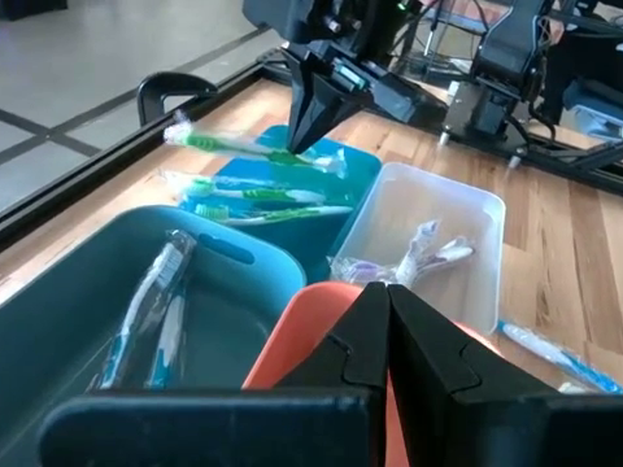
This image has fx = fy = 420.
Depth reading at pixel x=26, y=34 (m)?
2.756 meters.
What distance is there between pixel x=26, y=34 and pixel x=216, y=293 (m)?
3.214 meters.
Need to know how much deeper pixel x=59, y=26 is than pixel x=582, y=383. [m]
2.581 meters.
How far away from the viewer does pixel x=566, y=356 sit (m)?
0.341 meters.
